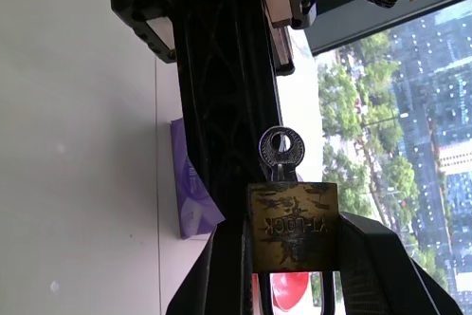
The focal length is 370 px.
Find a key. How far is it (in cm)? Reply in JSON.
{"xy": [281, 155], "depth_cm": 10.4}
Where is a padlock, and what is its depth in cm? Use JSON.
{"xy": [291, 227], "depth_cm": 9.8}
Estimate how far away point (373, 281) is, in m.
0.069
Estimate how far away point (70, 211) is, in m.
0.246
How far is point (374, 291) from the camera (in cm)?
6.9
